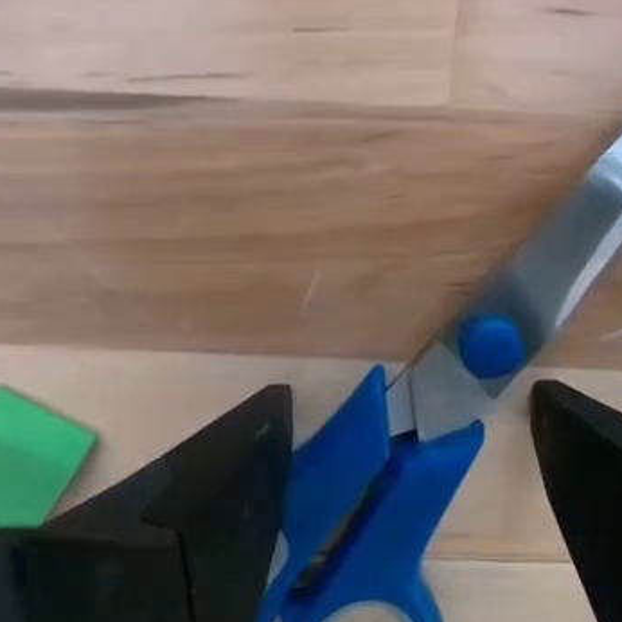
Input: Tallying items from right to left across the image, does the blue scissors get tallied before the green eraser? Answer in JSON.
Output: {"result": "yes"}
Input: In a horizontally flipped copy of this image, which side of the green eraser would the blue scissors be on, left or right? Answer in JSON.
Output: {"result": "left"}
